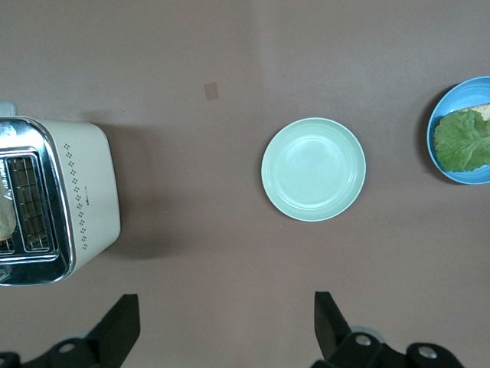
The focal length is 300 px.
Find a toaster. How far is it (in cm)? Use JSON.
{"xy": [60, 205], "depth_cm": 42.2}
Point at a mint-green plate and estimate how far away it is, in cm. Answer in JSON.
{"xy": [314, 162], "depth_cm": 57.8}
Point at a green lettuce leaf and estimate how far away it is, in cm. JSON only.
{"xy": [462, 134], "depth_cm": 53.8}
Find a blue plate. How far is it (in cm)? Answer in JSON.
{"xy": [470, 93], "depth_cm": 55.5}
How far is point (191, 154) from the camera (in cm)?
58.6
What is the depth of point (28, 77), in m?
0.566
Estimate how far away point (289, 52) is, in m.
0.552
